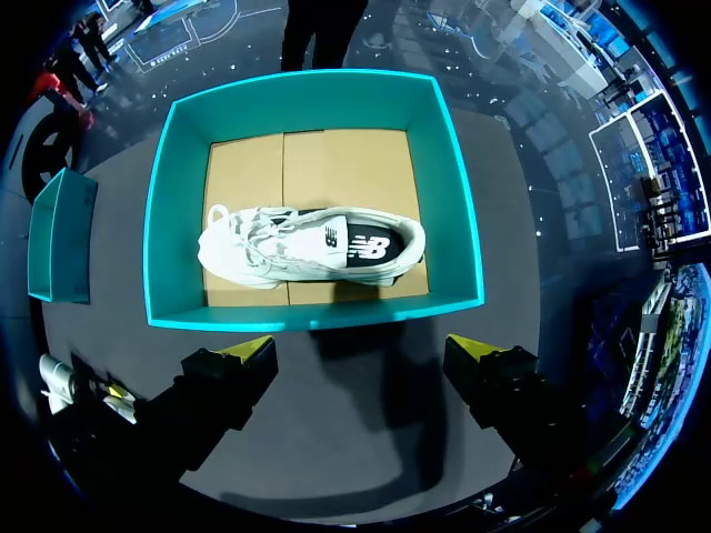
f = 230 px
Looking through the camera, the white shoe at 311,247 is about 240 mm away.
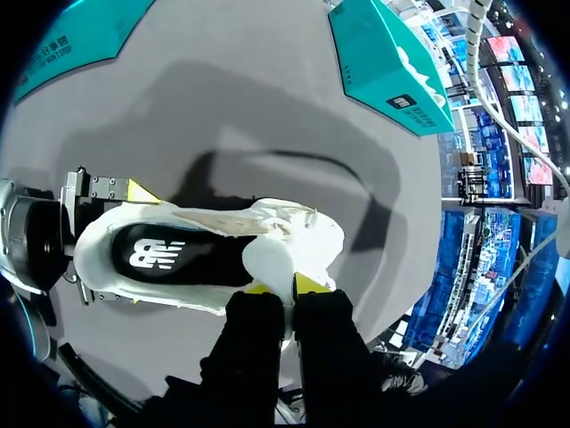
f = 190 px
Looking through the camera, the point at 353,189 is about 323 mm away.
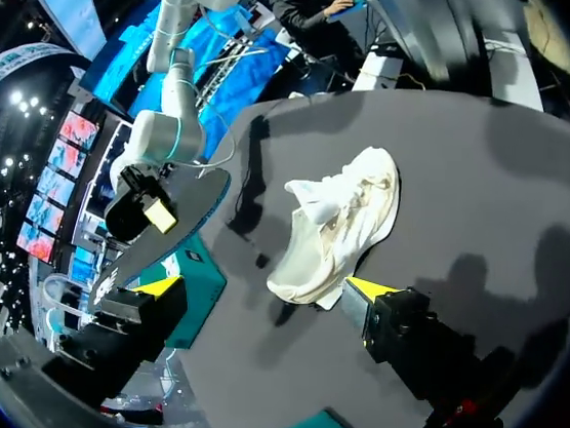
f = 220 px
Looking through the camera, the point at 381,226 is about 318 mm away.
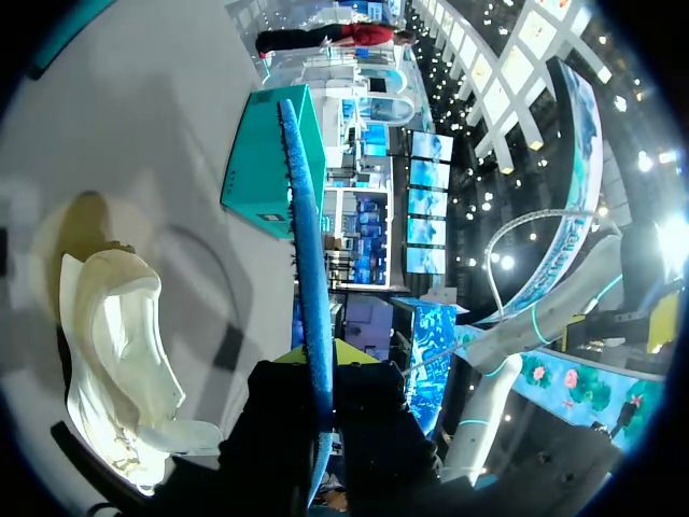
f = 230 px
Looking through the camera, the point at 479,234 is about 5603 mm away.
